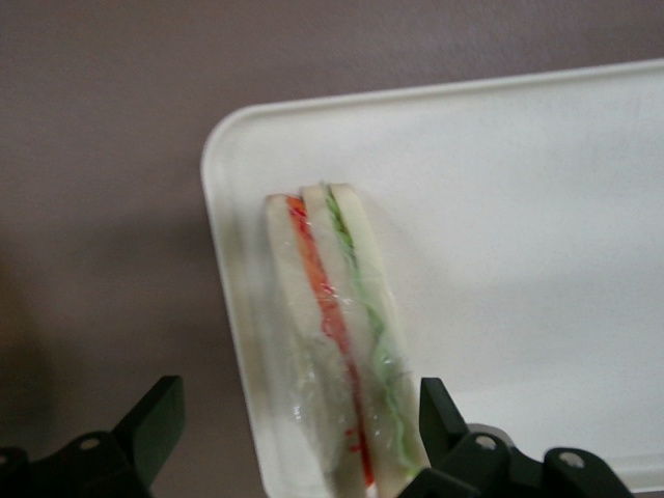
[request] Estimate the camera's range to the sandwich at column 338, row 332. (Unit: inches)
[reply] Approximately 6.5in.
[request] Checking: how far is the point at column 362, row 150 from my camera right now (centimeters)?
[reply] Approximately 21.6cm.
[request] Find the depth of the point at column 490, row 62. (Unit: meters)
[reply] Approximately 0.206m.
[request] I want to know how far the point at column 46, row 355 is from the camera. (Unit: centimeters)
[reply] Approximately 25.3cm.
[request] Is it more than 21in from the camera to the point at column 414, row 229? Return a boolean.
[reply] False
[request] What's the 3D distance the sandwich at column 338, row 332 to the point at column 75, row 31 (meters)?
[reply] Approximately 0.200m.
